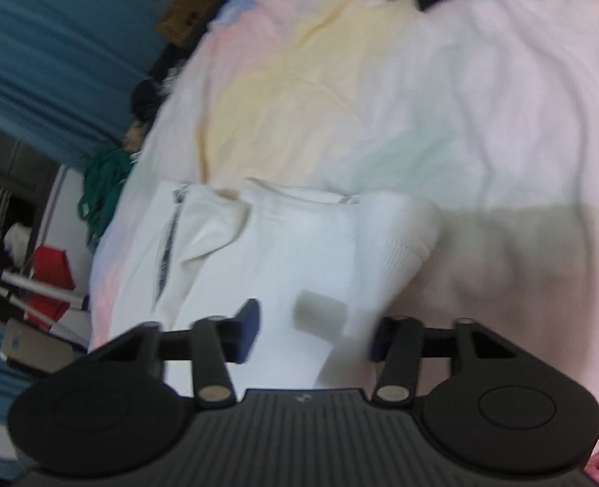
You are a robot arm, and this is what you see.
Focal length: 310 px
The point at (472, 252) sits one hundred forty-one millimetres from the camera.
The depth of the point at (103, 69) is one thousand two hundred ninety-six millimetres.
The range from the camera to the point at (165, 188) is four hundred thirty-two millimetres.
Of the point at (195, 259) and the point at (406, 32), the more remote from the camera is the point at (195, 259).
